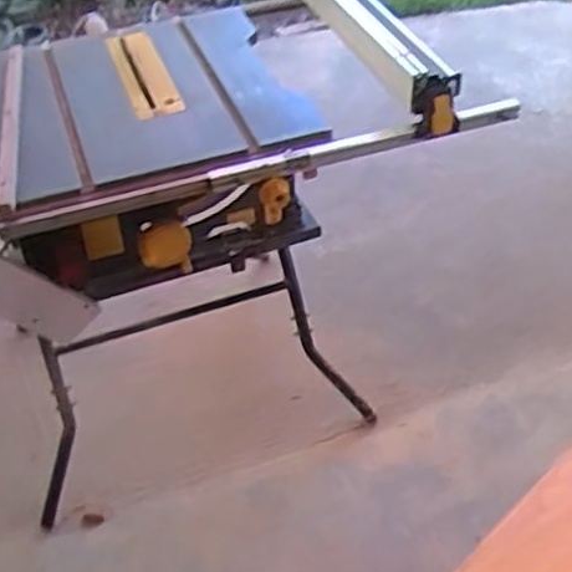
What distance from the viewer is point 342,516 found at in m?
1.822

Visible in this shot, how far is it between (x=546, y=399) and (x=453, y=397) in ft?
0.770

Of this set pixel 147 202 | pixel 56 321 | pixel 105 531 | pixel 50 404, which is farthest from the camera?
pixel 50 404

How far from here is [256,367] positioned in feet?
6.939

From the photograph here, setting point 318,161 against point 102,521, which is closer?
point 318,161

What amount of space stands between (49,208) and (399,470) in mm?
1066

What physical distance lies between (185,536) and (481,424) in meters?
0.789

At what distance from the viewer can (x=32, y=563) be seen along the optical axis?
6.086 feet

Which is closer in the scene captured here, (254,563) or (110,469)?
(254,563)

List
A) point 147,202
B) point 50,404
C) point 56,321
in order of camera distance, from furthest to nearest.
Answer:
point 50,404 > point 56,321 > point 147,202

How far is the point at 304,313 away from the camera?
2016 millimetres

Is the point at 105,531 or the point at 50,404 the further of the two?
the point at 50,404

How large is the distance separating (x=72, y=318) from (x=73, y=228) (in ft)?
0.929

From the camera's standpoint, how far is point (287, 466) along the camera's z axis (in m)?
1.975

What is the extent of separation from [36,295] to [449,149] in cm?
180.7

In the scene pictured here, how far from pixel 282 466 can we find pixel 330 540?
0.850 feet

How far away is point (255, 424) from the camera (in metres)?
2.165

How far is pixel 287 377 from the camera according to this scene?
6.941 ft

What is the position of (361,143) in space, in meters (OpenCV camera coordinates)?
(0.137, -0.260, 1.441)

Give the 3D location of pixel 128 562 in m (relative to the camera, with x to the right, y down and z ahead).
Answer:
(-0.363, 0.637, 1.807)

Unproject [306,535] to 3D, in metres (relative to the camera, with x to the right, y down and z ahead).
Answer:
(0.046, 0.565, 1.791)

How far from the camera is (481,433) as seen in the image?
196.7 cm

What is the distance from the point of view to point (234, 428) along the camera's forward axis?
7.143 ft
